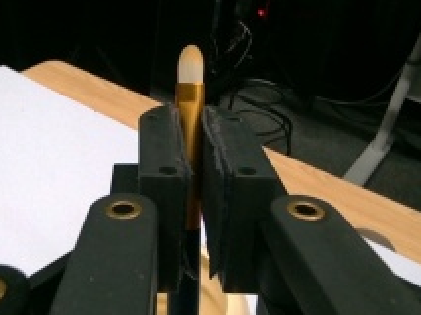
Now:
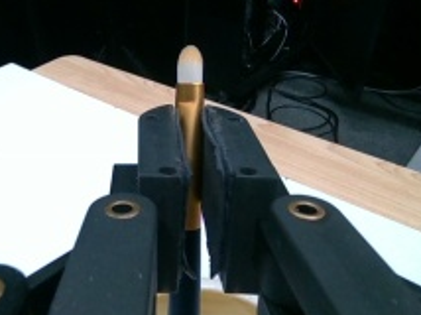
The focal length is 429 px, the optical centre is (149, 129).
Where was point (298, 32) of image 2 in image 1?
[260, 42]
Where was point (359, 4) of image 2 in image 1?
[315, 22]
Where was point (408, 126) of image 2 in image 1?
[353, 135]
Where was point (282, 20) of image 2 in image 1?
[247, 30]
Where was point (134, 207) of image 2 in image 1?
on the gripper
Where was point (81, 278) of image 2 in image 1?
on the gripper
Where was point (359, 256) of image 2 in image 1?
on the gripper
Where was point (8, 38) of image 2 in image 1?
out of view
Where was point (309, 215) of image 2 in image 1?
on the gripper
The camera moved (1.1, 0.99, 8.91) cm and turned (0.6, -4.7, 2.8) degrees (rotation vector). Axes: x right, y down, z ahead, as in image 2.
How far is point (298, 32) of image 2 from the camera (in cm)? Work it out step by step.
Match in image 1: (260, 42)
Lens distortion: small
Corrected for the turn = (260, 42) rotated by (-0.6, 4.7, -2.8) degrees = (294, 38)
Disparity in y = 38 - 32 = 6 px, too small to triangulate
Depth by eye ≈ 185.0 cm
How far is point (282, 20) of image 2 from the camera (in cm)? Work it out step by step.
Match in image 1: (247, 30)
Lens distortion: small
Corrected for the turn = (247, 30) rotated by (-0.6, 4.7, -2.8) degrees = (280, 27)
Disparity in y = 27 - 20 = 7 px, too small to triangulate
Depth by eye ≈ 175.5 cm
